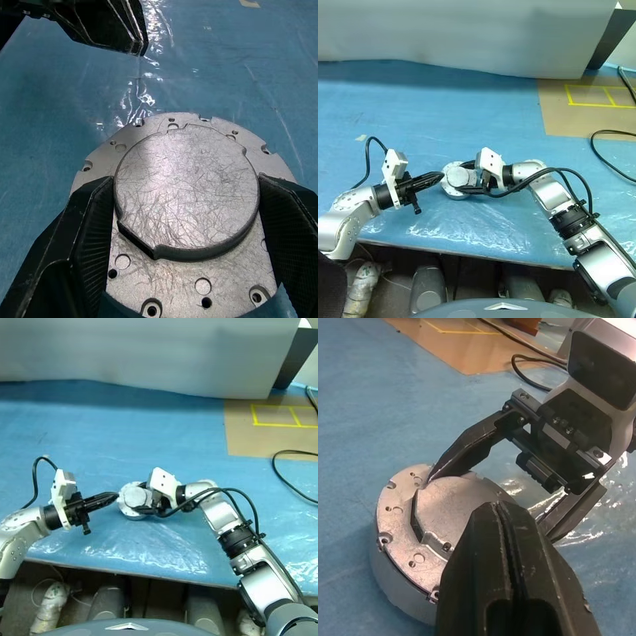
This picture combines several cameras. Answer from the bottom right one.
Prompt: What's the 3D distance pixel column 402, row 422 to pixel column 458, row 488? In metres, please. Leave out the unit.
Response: 0.141

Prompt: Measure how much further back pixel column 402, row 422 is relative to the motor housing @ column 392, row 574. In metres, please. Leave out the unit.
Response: 0.150

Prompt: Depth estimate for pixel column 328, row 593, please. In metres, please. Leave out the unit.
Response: 0.139

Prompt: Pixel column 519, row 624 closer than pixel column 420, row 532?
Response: yes

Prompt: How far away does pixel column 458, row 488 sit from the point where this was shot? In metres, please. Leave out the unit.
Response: 0.165

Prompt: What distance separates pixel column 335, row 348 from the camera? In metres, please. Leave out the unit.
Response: 0.356

